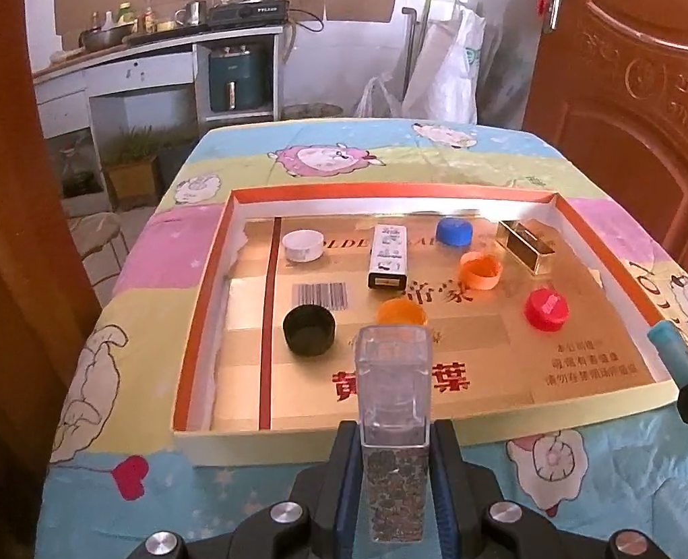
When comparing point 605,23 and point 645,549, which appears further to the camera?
point 605,23

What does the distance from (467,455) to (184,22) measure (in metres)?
2.137

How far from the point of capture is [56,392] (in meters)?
0.206

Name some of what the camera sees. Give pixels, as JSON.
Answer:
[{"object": "clear lighter", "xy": [393, 428]}]

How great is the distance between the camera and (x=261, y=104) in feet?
5.338

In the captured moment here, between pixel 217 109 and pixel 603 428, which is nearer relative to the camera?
pixel 603 428

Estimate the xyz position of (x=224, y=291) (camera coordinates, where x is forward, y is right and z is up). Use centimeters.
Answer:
(27.3, -8.1, -0.7)

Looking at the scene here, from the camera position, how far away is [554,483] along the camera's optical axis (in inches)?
6.58

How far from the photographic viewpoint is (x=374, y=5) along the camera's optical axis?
1.720 meters

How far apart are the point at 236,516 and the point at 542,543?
144 mm

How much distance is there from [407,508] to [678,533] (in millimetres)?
167

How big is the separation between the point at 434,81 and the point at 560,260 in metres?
1.264

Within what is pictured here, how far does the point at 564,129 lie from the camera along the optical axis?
0.869 meters

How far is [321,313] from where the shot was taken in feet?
0.785

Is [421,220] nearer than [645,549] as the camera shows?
No

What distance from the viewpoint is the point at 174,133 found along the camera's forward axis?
172.9 centimetres

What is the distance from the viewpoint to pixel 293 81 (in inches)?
73.41

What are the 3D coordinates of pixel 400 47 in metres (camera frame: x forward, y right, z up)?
(1.843, 0.245, 1.179)
